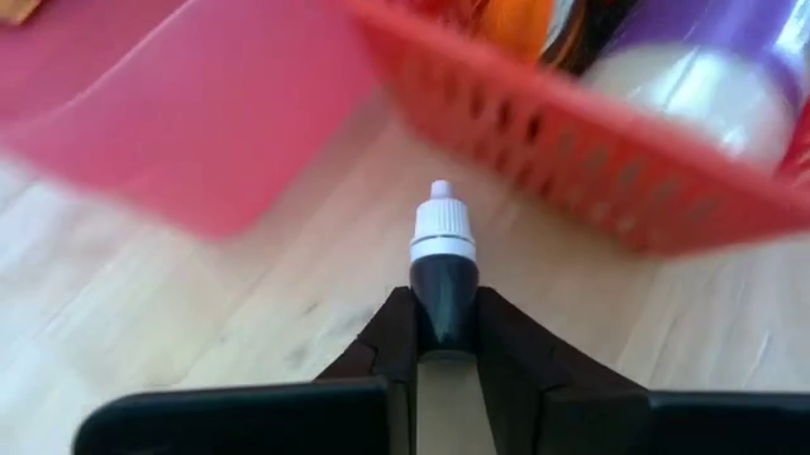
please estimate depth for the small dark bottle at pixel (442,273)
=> 3.5 inches
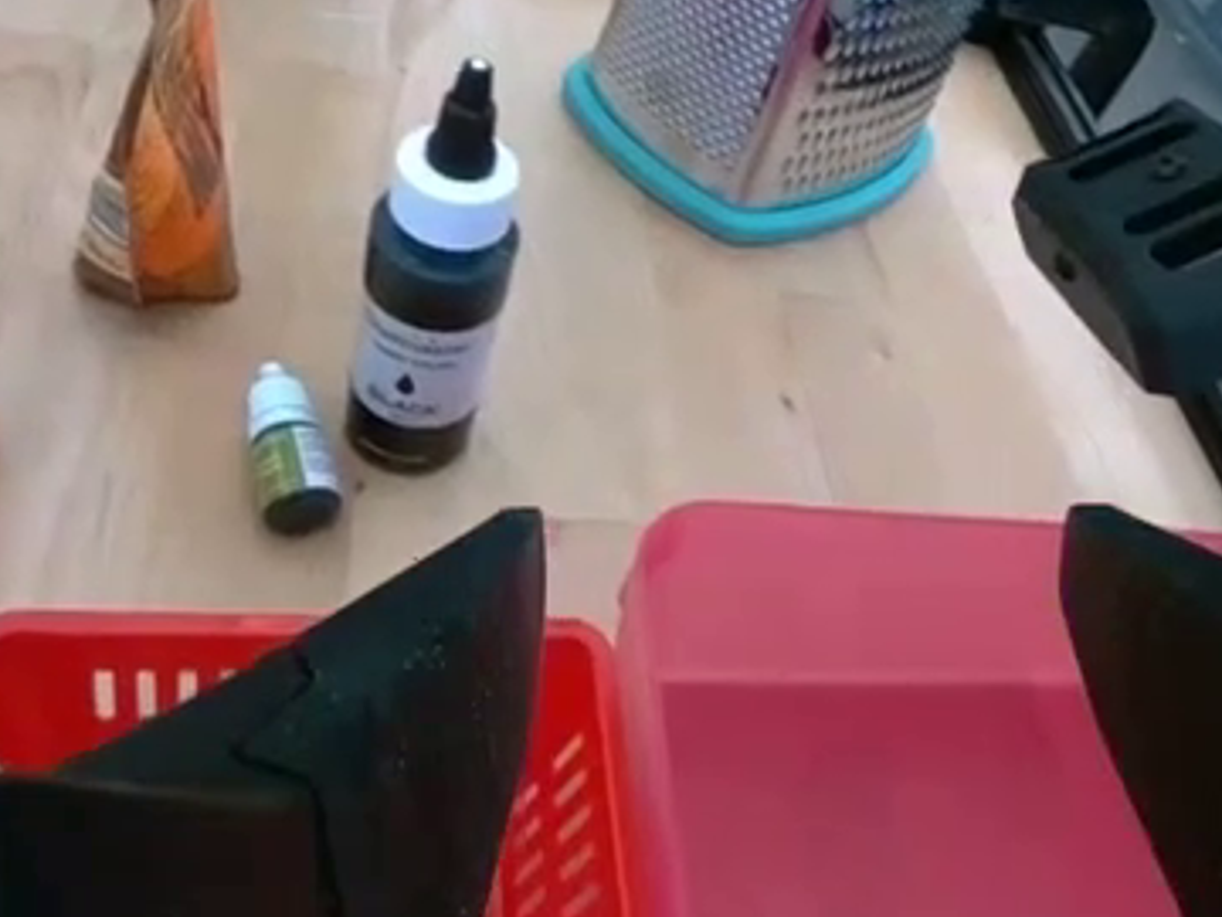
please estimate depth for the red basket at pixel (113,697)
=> 7.8 inches
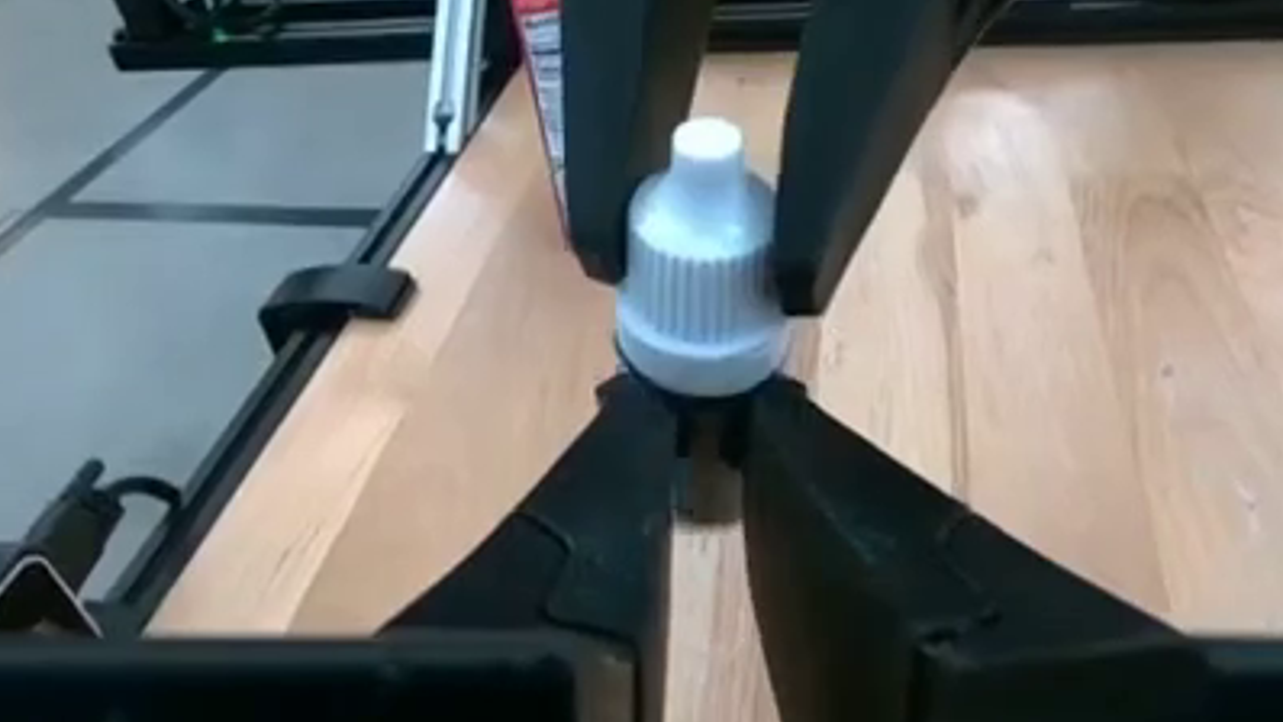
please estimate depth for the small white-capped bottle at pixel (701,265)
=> 3.6 inches
